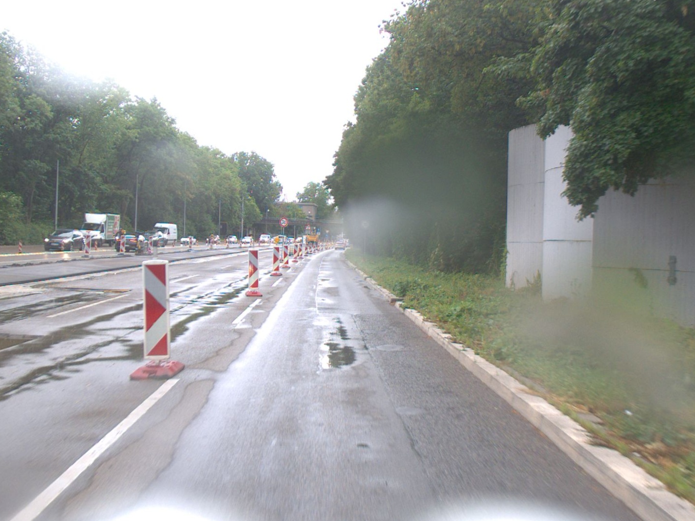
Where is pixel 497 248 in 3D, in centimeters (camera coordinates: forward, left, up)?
(2942, -556, 44)

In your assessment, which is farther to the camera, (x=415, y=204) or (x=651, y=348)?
(x=415, y=204)

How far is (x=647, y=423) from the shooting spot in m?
6.10

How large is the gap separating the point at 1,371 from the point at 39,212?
64866mm

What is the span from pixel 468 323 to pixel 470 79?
13178 mm

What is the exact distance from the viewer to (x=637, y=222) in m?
14.5

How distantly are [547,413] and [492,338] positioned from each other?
15.2 ft

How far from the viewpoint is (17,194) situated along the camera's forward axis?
6220 cm

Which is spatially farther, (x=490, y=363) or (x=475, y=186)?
(x=475, y=186)

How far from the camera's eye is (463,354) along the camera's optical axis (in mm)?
10663

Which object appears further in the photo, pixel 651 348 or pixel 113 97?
pixel 113 97

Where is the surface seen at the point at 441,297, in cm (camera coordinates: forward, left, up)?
(1891, -225, -83)

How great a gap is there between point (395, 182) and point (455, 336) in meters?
27.5

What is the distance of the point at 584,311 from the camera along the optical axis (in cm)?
1311

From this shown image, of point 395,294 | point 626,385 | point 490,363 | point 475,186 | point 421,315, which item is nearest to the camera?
point 626,385

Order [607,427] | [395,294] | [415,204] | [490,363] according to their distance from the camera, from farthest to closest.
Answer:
[415,204], [395,294], [490,363], [607,427]

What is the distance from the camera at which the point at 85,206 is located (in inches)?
2977

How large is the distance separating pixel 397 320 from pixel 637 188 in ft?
17.9

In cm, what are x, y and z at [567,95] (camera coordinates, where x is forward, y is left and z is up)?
(1235, -343, 246)

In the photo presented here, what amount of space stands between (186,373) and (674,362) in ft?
17.4

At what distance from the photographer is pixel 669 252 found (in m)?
14.6

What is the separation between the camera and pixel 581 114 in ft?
37.5

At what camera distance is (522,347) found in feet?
31.3
